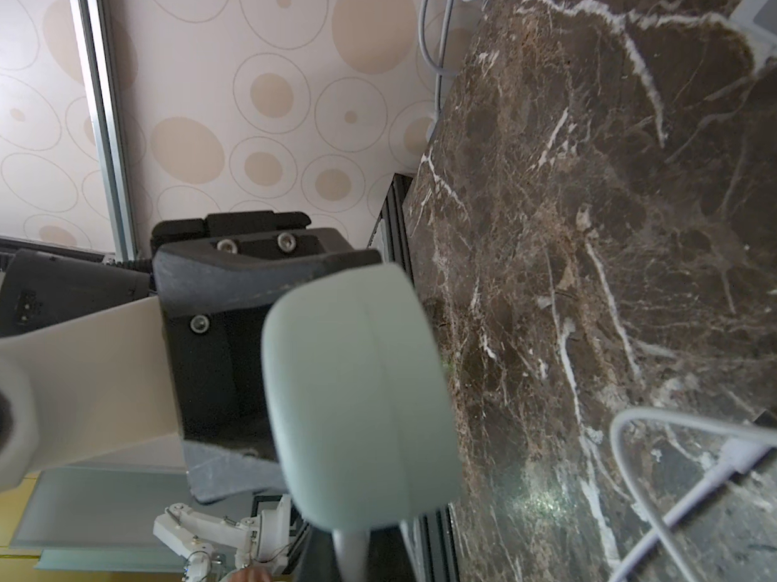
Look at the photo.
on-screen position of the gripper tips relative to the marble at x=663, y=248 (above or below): Below.
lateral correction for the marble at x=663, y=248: Right.
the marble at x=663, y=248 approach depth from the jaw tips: 13 cm.
